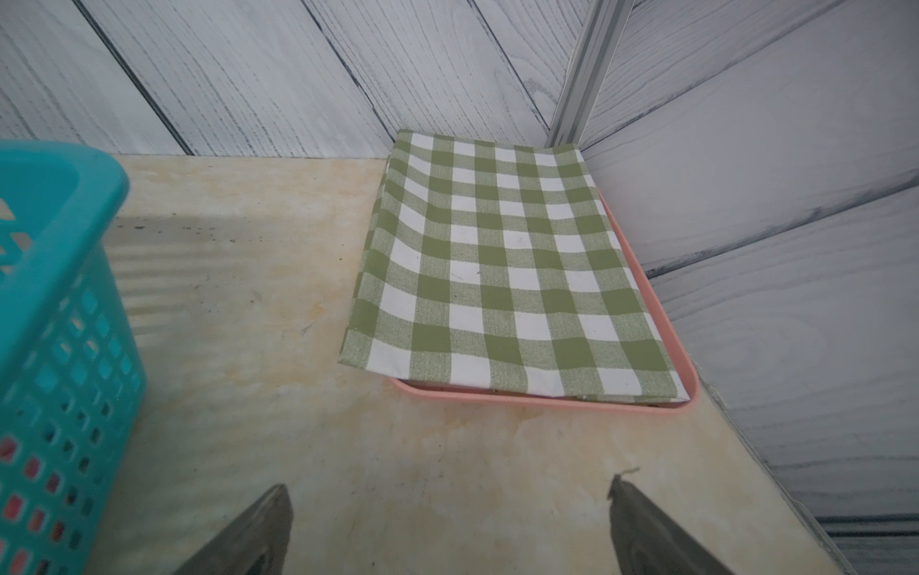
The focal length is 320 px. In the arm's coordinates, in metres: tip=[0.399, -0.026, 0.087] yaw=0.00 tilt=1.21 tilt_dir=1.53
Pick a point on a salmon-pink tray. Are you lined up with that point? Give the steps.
Salmon-pink tray: at (546, 401)
Where the gripper would land, going straight down: (434, 536)
Offset right in the picture ≈ 0.061 m
Offset up in the picture ≈ 0.061 m
Picture right, in the arm's axes = (cos(yaw), sin(yaw)) = (cos(0.00), sin(0.00)) = (1.000, 0.000)
Picture up, in the arm's axes = (-sin(yaw), cos(yaw)) = (0.000, 1.000)
Move = offset right × picture right + offset up × picture up = 0.061 × (1.000, 0.000) + 0.061 × (0.000, 1.000) = (0.061, 0.061) m
Target = tip + move = (0.399, -0.026) + (0.061, 0.061) = (0.460, 0.035) m
Length of the move = √(0.061² + 0.061²) = 0.086 m
Lined up (within 0.02 m)? 0.086 ≥ 0.02, so no
